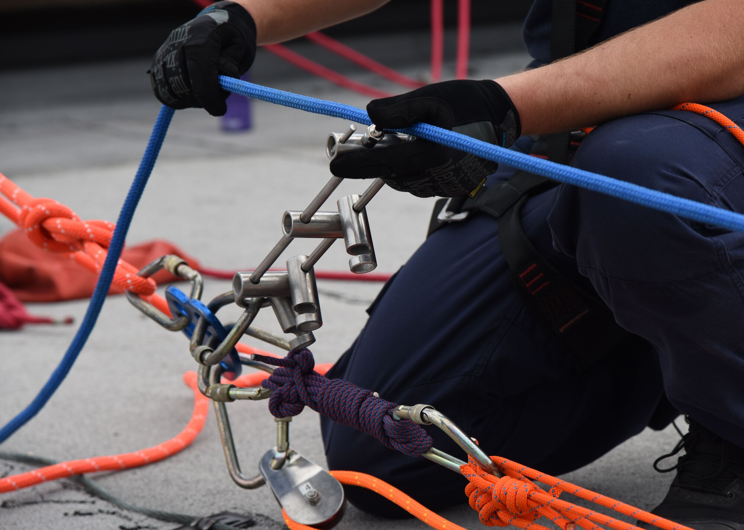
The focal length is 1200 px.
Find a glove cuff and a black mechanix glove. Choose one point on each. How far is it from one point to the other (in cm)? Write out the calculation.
Glove cuff: at (504, 114), depth ≈ 108.9 cm
Black mechanix glove: at (431, 157), depth ≈ 104.4 cm
Difference in the image plane ≈ 8.1 cm
Depth difference = 108.9 − 104.4 = 4.5 cm
Straight-line distance = √(difference in the image plane² + depth difference²) = √(8.1² + 4.5²) = 9.3 cm
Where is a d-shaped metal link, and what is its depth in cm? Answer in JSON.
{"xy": [229, 439], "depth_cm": 128.2}
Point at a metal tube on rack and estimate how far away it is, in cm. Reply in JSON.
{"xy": [303, 295], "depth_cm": 113.1}
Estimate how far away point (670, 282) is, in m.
1.076
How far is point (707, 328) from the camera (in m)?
1.081
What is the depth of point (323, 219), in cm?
110.5
